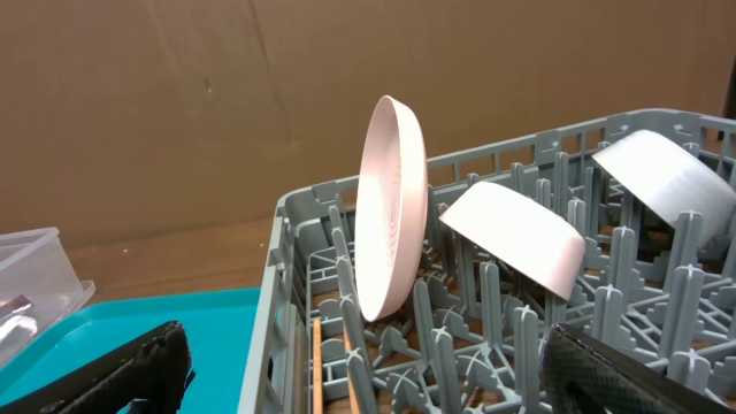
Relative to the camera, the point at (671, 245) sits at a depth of 355 millimetres.
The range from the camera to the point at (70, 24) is 529 millimetres.
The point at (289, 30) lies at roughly 525 millimetres from the camera.
